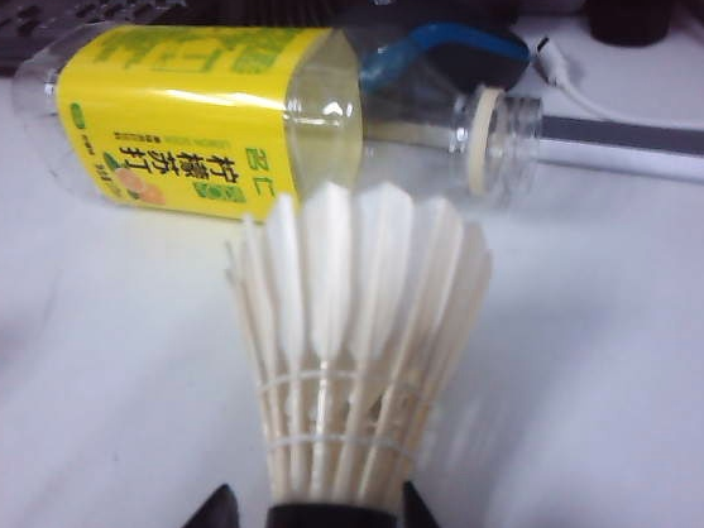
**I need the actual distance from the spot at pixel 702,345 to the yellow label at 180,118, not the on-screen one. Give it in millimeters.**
about 160 mm

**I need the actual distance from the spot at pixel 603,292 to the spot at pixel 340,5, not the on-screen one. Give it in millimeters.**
about 187 mm

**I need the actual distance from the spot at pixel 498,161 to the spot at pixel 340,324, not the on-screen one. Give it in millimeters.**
about 85 mm

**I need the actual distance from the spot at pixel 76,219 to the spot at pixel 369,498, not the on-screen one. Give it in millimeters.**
about 181 mm

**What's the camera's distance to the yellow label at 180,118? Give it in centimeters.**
about 17.7 cm

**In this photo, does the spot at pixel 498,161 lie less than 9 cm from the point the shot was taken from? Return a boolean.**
false

